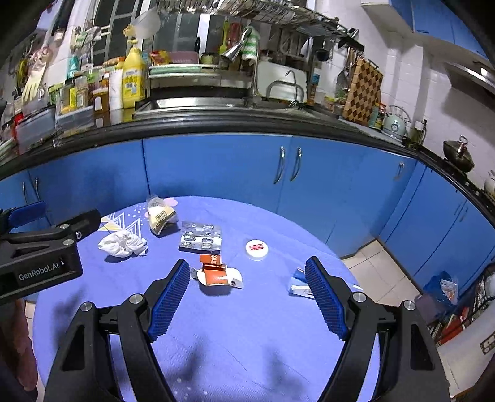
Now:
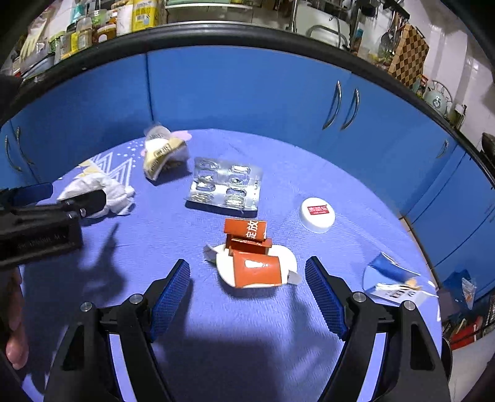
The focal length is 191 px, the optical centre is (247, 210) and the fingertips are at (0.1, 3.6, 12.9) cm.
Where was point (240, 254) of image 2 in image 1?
[209, 271]
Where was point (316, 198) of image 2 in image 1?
[255, 239]
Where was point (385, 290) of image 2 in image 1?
[300, 289]
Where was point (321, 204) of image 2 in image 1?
[259, 243]
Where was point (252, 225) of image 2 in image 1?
[213, 257]
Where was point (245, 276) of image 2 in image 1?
[212, 281]
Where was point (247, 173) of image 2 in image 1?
[213, 229]
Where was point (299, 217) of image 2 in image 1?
[244, 252]
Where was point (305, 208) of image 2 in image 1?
[248, 247]
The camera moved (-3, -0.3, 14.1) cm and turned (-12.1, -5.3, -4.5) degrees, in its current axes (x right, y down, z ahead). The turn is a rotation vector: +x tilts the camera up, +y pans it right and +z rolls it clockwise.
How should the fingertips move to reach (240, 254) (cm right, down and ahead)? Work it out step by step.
In image 1: (209, 271)
Lens distortion: too large to triangulate
Depth by eye ≈ 12.2 cm
Right of the camera = (x − centre x) × depth ÷ focal length = (240 − 247) × 12.2 ÷ 191 = -0.4 cm
Down from the camera = (y − centre y) × depth ÷ focal length = (254 − 210) × 12.2 ÷ 191 = 2.8 cm
Offset = (right, down, depth) − fingertips = (-0.4, 2.8, 12.2) − (0.1, 3.6, 12.9) = (-0.5, -0.8, -0.7) cm
Between the fingers? yes
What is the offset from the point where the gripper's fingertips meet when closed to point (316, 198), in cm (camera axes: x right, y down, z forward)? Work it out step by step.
In image 1: (255, 239)
Lens distortion: too large to triangulate
Depth by eye ≈ 19.8 cm
Right of the camera ≈ 7.5 cm
Down from the camera ≈ -1.3 cm
Offset = (right, down, depth) − fingertips = (7.5, -1.3, 19.8) − (0.1, 3.6, 12.9) = (7.4, -4.9, 6.9) cm
Between the fingers? no
